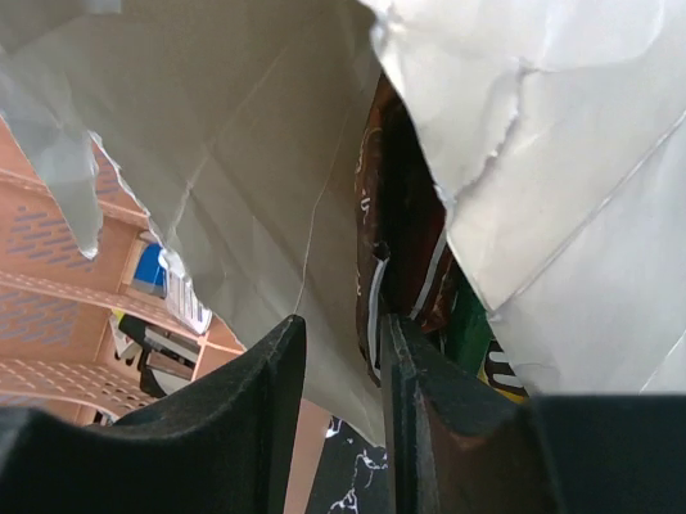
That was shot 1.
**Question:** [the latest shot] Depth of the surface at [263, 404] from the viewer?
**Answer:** Approx. 8.9 cm

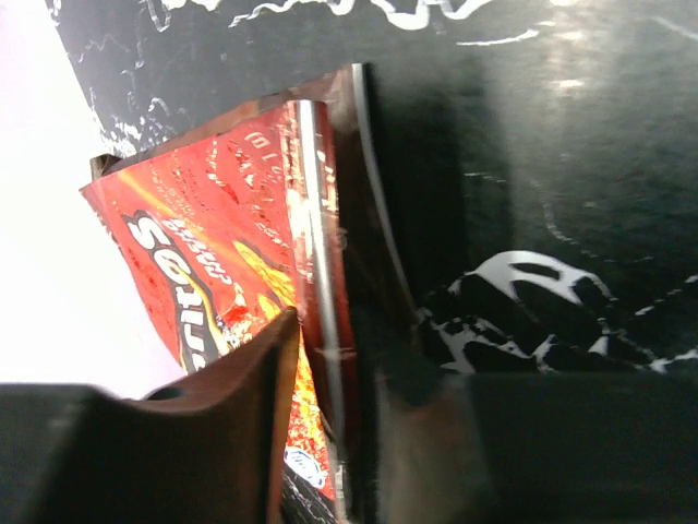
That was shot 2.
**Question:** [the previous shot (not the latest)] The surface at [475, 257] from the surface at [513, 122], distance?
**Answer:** Approx. 2.7 cm

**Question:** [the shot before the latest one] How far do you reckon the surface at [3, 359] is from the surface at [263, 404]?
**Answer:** Approx. 51.1 cm

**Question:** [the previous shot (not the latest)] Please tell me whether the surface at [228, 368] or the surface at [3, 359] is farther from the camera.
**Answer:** The surface at [3, 359]

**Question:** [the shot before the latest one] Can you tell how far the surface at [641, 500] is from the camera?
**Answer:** Approx. 2.9 cm

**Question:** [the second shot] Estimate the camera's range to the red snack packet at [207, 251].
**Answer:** Approx. 17.9 cm

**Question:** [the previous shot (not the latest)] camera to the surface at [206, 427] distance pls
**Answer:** Approx. 6.5 cm

